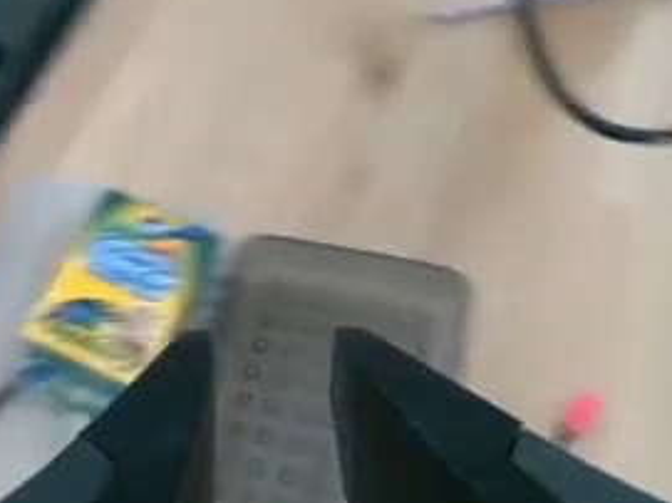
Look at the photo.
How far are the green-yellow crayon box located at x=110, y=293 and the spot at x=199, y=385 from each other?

347 mm.

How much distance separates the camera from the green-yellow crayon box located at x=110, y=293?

416 mm.

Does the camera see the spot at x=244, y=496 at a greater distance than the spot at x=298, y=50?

No.

